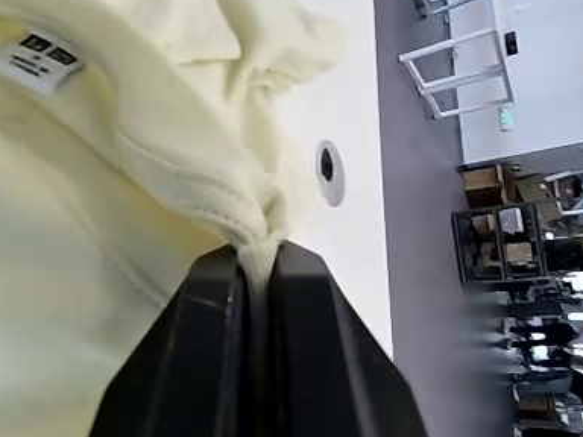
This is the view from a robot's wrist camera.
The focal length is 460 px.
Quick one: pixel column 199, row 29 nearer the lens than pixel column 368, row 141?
Yes.
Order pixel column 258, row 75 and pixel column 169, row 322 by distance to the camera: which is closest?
Pixel column 169, row 322.
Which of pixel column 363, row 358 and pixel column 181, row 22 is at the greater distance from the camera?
Pixel column 181, row 22.
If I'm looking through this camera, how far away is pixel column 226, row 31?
23.3 cm.
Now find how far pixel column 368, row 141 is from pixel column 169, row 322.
47.4 cm.
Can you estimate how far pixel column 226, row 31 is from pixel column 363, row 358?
20.9 cm.
